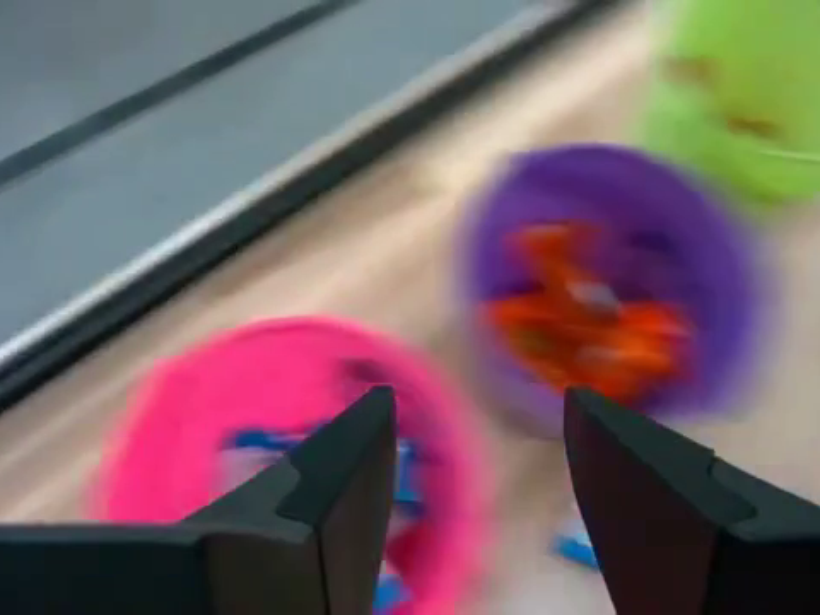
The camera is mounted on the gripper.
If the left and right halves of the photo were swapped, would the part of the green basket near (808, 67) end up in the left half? Yes.
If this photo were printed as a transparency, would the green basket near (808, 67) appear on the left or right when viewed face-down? Left.
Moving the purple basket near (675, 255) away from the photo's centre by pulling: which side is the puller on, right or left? Right.
